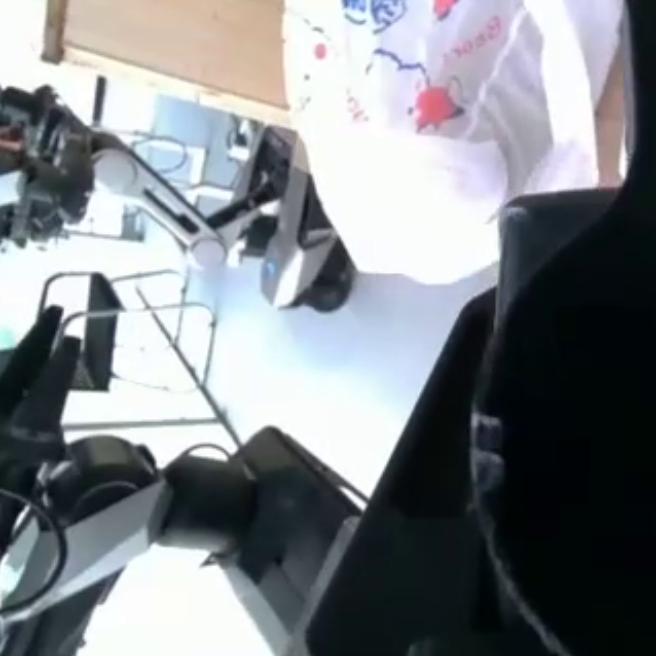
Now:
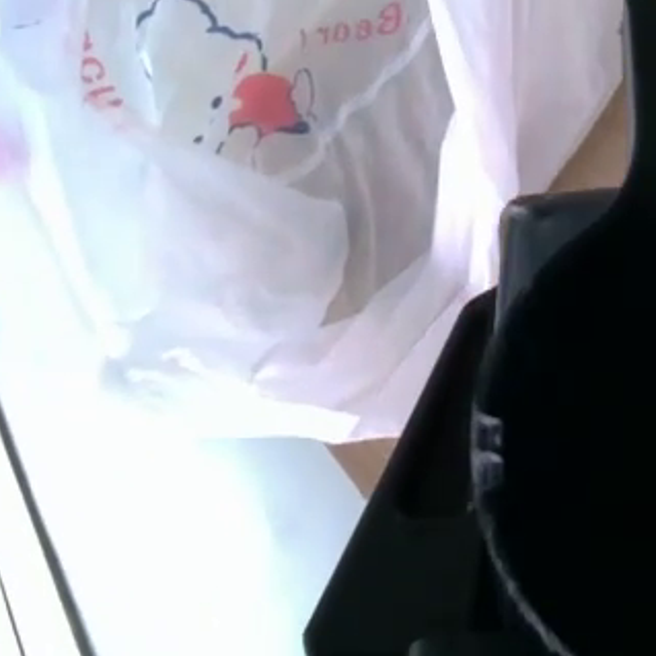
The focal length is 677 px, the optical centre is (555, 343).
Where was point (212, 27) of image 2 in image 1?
[399, 67]
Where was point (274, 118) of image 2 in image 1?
[441, 113]
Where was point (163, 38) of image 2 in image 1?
[379, 79]
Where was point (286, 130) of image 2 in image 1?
[450, 117]
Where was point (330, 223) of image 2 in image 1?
[490, 153]
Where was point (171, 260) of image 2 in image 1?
[414, 193]
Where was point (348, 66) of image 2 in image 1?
[477, 64]
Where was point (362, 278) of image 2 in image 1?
[517, 176]
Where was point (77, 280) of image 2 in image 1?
[374, 212]
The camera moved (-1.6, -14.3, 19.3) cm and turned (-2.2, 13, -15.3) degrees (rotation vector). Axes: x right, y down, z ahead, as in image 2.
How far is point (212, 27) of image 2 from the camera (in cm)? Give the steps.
Match in image 1: (399, 67)
Lens distortion: small
Corrected for the turn = (399, 67) rotated by (2.2, -13, 15.3) degrees = (315, -40)
Disparity in x = 315 - 212 = 103 px
Pixels from centre = 315 - 555 = -240 px
Depth = (focal length * move right - pixels from centre * move ahead) / disparity = (677 * (-1.6) - (-240) * 19.3) / 103 = (-1083.2 - (-4632)) / 103 = 3548.8 / 103 = 34.5 cm
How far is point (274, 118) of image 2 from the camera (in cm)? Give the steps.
Match in image 1: (441, 113)
Lens distortion: small
Corrected for the turn = (441, 113) rotated by (2.2, -13, 15.3) degrees = (348, 25)
Disparity in y = 25 - 118 = -93 px
Pixels from centre = 25 - 343 = -318 px
Depth = (focal length * move down - pixels from centre * move ahead) / disparity = (677 * (-14.3) - (-318) * 19.3) / (-93) = (-9681.1 - (-6137.4)) / (-93) = -3543.7 / (-93) = 38.1 cm
